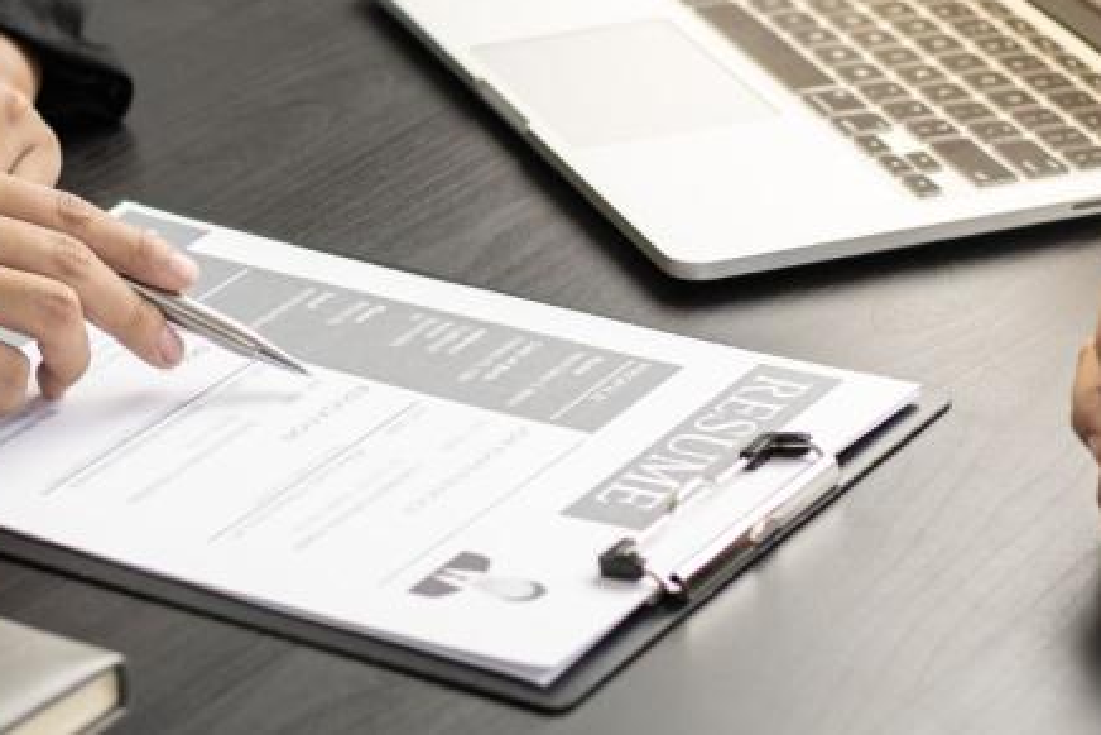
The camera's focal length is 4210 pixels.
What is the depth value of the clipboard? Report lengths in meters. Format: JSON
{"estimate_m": 1.15}
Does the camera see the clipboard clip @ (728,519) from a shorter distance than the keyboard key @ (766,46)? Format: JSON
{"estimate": true}
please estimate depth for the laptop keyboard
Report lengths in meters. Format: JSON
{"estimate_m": 1.49}
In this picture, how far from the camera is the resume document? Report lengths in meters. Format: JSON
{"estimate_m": 1.23}
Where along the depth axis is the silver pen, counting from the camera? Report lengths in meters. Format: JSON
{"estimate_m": 1.29}
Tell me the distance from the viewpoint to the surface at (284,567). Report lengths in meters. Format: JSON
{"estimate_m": 1.18}
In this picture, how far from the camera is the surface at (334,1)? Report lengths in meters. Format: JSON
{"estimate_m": 1.60}
